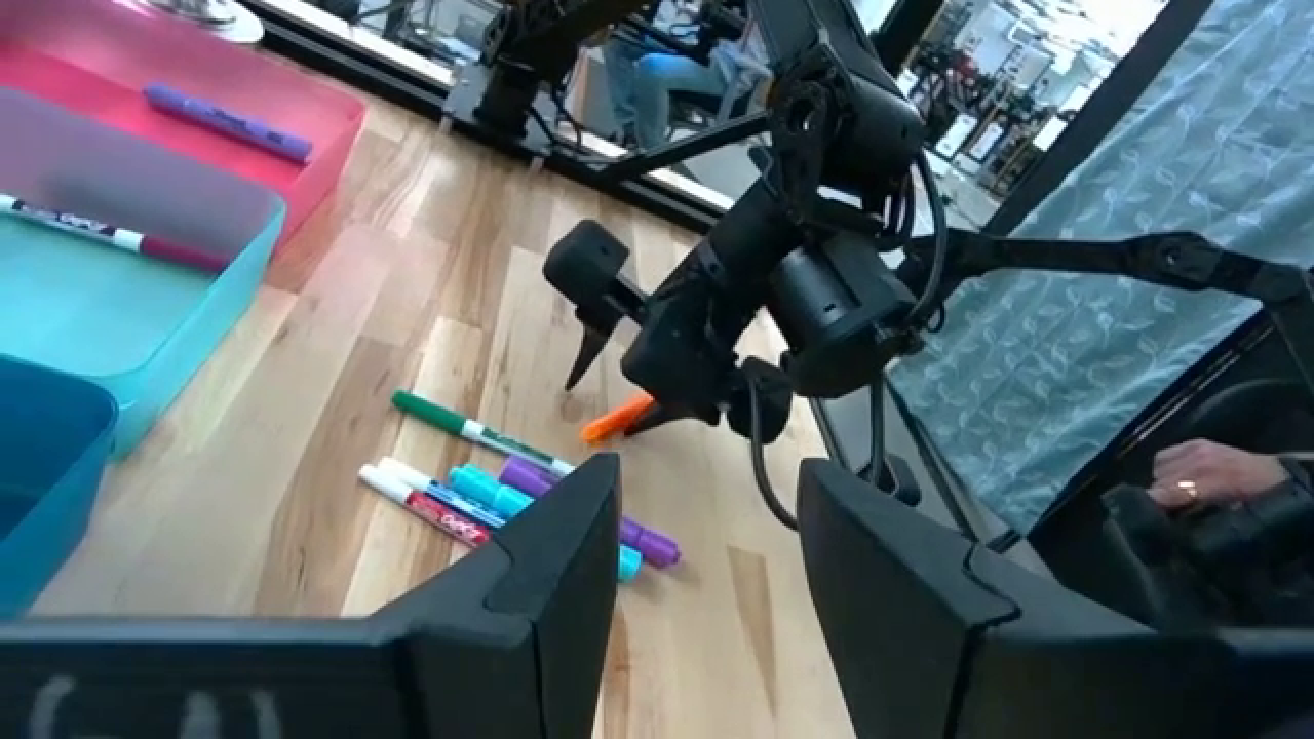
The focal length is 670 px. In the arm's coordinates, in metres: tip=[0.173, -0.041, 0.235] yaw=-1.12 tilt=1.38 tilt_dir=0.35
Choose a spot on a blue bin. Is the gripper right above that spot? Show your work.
Blue bin: at (56, 411)
Going straight down, the gripper lands: below the picture
Offset right in the picture ≈ -0.190 m
Offset up in the picture ≈ 0.130 m
Picture right, in the arm's axes = (cos(yaw), sin(yaw)) = (cos(-1.12), sin(-1.12)) = (0.436, -0.900)
Picture up, in the arm's axes = (-sin(yaw), cos(yaw)) = (0.900, 0.436)
Move = offset right * picture right + offset up * picture up = -0.190 * (0.436, -0.900) + 0.130 * (0.900, 0.436) = (0.034, 0.228) m
Target = tip + move = (0.173, -0.041) + (0.034, 0.228) = (0.207, 0.187) m
Distance to move = sqrt(0.034^2 + 0.228^2) = 0.231 m
Lined up (within 0.02 m)? 0.231 >= 0.02, so no
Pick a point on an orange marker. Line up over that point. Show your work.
Orange marker: at (623, 417)
Going straight down, the gripper lands: below the picture
Offset right in the picture ≈ 0.059 m
Offset up in the picture ≈ 0.308 m
Picture right, in the arm's axes = (cos(yaw), sin(yaw)) = (cos(-1.12), sin(-1.12)) = (0.436, -0.900)
Picture up, in the arm's axes = (-sin(yaw), cos(yaw)) = (0.900, 0.436)
Move = offset right * picture right + offset up * picture up = 0.059 * (0.436, -0.900) + 0.308 * (0.900, 0.436) = (0.303, 0.081) m
Target = tip + move = (0.173, -0.041) + (0.303, 0.081) = (0.476, 0.040) m
Distance to move = sqrt(0.303^2 + 0.081^2) = 0.314 m
Lined up already (within 0.02 m)? 0.314 >= 0.02, so no
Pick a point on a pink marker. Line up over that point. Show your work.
Pink marker: at (134, 243)
Going straight down, the gripper lands: below the picture
Offset right in the picture ≈ -0.263 m
Offset up in the picture ≈ 0.295 m
Picture right, in the arm's axes = (cos(yaw), sin(yaw)) = (cos(-1.12), sin(-1.12)) = (0.436, -0.900)
Picture up, in the arm's axes = (-sin(yaw), cos(yaw)) = (0.900, 0.436)
Move = offset right * picture right + offset up * picture up = -0.263 * (0.436, -0.900) + 0.295 * (0.900, 0.436) = (0.151, 0.365) m
Target = tip + move = (0.173, -0.041) + (0.151, 0.365) = (0.324, 0.324) m
Distance to move = sqrt(0.151^2 + 0.365^2) = 0.395 m
Lined up already (within 0.02 m)? 0.395 >= 0.02, so no
